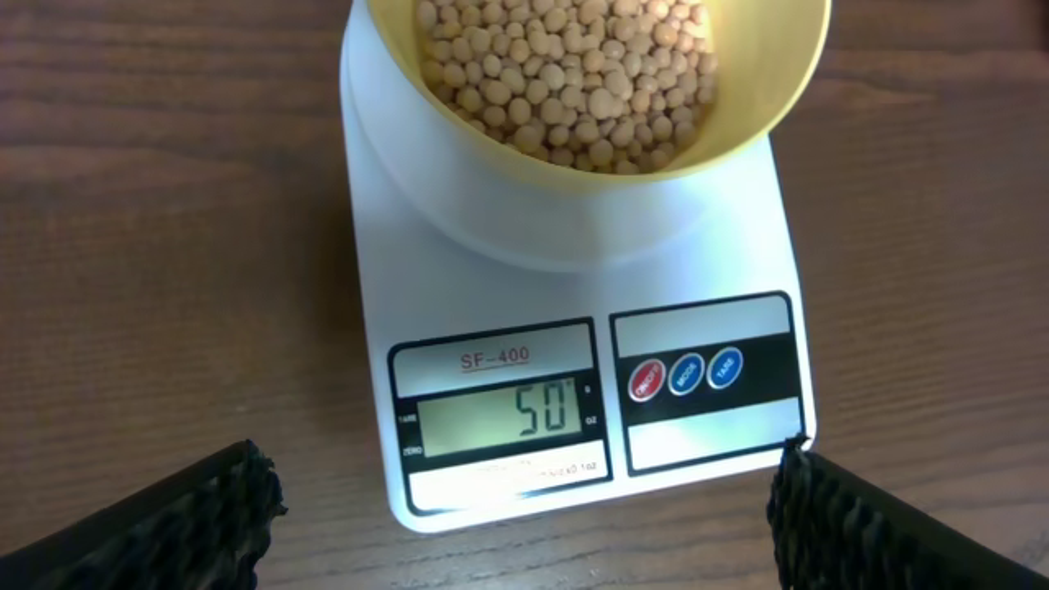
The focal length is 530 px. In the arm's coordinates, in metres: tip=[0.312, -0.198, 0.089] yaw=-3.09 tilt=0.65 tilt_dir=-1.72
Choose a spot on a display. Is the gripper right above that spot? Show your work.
Display: at (522, 412)
Spot straight below the gripper: (488, 443)
Gap right in the image ~ 0.011 m
Gap up in the image ~ 0.009 m
Image right, in the arm's axes = (cos(yaw), sin(yaw)) = (cos(-3.09), sin(-3.09)) = (-0.999, -0.052)
Image up, in the arm's axes = (-sin(yaw), cos(yaw)) = (0.052, -0.999)
Move = gap right * image right + gap up * image up = 0.011 * (-0.999, -0.052) + 0.009 * (0.052, -0.999) = (-0.011, -0.010) m
Target = tip + move = (0.312, -0.198) + (-0.011, -0.010) = (0.301, -0.208) m
Distance to move = sqrt((-0.011)**2 + (-0.010)**2) = 0.015 m
Lined up (within 0.02 m)? 0.015 < 0.02, so yes
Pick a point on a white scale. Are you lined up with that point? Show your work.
White scale: at (587, 351)
Spot straight below the gripper: (488, 443)
Gap right in the image ~ 0.032 m
Gap up in the image ~ 0.029 m
Image right, in the arm's axes = (cos(yaw), sin(yaw)) = (cos(-3.09), sin(-3.09)) = (-0.999, -0.052)
Image up, in the arm's axes = (-sin(yaw), cos(yaw)) = (0.052, -0.999)
Move = gap right * image right + gap up * image up = 0.032 * (-0.999, -0.052) + 0.029 * (0.052, -0.999) = (-0.030, -0.031) m
Target = tip + move = (0.312, -0.198) + (-0.030, -0.031) = (0.282, -0.229) m
Distance to move = sqrt((-0.030)**2 + (-0.031)**2) = 0.043 m
Lined up (within 0.02 m)? 0.043 >= 0.02, so no
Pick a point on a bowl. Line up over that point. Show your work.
Bowl: at (766, 31)
Spot straight below the gripper: (488, 443)
Gap right in the image ~ 0.071 m
Gap up in the image ~ 0.115 m
Image right, in the arm's axes = (cos(yaw), sin(yaw)) = (cos(-3.09), sin(-3.09)) = (-0.999, -0.052)
Image up, in the arm's axes = (-sin(yaw), cos(yaw)) = (0.052, -0.999)
Move = gap right * image right + gap up * image up = 0.071 * (-0.999, -0.052) + 0.115 * (0.052, -0.999) = (-0.065, -0.119) m
Target = tip + move = (0.312, -0.198) + (-0.065, -0.119) = (0.247, -0.317) m
Distance to move = sqrt((-0.065)**2 + (-0.119)**2) = 0.136 m
Lined up already (within 0.02 m)? 0.136 >= 0.02, so no
